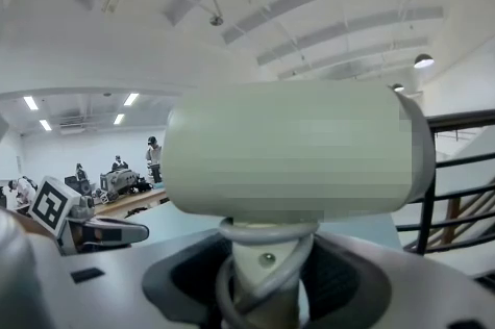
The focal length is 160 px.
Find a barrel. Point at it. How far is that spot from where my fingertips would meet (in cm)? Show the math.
Where the fingertips would meet: pixel (258, 224), depth ≈ 10.7 cm
Barrel: pixel (293, 147), depth ≈ 6.0 cm
Forward = object depth - fingertip depth = 6.0 - 10.7 = -4.7 cm
Right of the fingertips ≈ 1.7 cm
Down from the fingertips ≈ -5.4 cm
Distance = √(forward² + right² + down²) = √((-4.7)² + 1.7² + (-5.4)²) = 7.4 cm
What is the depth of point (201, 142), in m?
0.061
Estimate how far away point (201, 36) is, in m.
3.005
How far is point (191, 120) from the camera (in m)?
0.063
